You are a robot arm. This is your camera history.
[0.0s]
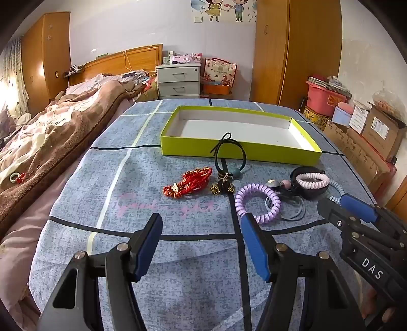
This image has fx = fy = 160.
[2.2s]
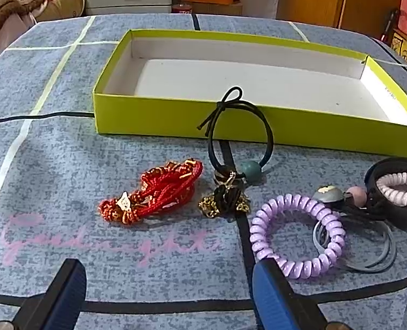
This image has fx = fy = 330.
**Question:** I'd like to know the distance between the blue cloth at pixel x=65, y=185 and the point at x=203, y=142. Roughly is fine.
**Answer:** Approx. 10 cm.

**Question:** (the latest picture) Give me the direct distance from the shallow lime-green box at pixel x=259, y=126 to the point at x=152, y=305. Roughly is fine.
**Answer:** Approx. 15 cm.

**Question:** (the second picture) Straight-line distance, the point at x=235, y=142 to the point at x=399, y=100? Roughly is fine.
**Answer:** Approx. 18 cm.

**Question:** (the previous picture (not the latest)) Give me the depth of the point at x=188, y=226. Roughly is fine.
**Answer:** Approx. 15 cm.

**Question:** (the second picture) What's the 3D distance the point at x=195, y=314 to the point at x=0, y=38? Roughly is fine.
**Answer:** Approx. 78 cm.

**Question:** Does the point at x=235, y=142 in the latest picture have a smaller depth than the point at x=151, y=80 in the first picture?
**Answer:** Yep.

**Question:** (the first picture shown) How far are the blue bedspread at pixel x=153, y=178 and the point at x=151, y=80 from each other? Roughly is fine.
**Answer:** Approx. 146 cm.

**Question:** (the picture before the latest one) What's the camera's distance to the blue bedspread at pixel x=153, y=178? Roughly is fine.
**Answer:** Approx. 21 cm.

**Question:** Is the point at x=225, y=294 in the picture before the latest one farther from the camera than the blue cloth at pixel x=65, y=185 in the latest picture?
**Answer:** Nope.

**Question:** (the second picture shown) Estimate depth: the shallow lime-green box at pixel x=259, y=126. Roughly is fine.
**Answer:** Approx. 23 cm.

